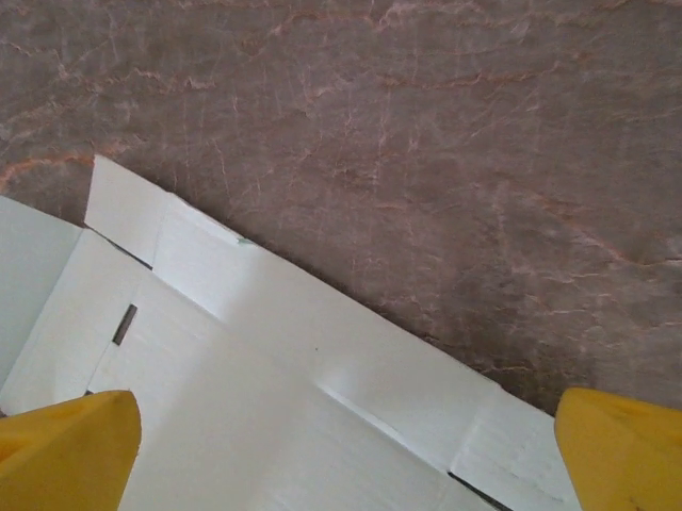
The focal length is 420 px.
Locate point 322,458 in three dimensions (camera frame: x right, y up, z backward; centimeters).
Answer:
(-0.9, -7.7, -15.5)

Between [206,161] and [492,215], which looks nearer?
[492,215]

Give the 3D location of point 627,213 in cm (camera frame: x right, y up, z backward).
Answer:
(9.2, 1.3, -13.4)

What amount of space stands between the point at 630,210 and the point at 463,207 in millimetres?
53

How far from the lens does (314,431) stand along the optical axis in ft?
0.513

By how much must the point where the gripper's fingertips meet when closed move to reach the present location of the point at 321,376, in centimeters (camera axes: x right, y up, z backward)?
(-0.9, -1.2, -6.5)

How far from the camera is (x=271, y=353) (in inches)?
6.50

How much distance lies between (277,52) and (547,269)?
0.140 metres

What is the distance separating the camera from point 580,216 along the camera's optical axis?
138 millimetres

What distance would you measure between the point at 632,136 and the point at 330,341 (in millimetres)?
126

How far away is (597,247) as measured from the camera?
0.136 m

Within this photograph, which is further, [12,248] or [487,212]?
[12,248]

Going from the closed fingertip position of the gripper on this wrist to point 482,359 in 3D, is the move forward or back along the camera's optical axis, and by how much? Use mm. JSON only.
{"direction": "forward", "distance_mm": 49}

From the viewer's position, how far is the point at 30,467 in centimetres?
6.3

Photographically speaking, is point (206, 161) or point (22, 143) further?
point (22, 143)

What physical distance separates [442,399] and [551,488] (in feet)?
0.138

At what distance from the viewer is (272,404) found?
163mm

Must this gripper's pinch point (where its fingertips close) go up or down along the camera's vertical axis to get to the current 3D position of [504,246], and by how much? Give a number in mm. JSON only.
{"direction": "up", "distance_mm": 37}

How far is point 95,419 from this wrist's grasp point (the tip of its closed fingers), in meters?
0.050

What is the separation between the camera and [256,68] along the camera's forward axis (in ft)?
0.596

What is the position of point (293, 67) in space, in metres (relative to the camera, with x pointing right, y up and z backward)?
(-0.022, 0.079, -0.176)

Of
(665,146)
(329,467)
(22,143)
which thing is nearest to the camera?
(665,146)

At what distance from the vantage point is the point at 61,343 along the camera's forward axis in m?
0.197

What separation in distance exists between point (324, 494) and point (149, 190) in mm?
140

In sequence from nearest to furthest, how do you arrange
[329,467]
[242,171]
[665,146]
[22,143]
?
[665,146]
[329,467]
[242,171]
[22,143]

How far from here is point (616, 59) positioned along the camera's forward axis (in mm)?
140
